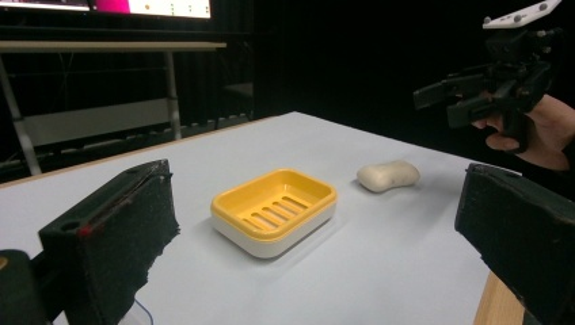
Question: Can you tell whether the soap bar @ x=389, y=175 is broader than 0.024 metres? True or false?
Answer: True

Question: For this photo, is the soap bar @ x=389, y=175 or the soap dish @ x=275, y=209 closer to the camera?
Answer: Should be the soap dish.

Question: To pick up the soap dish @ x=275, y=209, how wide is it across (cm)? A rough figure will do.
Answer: It's about 13 centimetres across.

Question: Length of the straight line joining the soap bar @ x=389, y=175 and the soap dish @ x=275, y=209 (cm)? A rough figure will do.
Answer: The distance is about 17 centimetres.

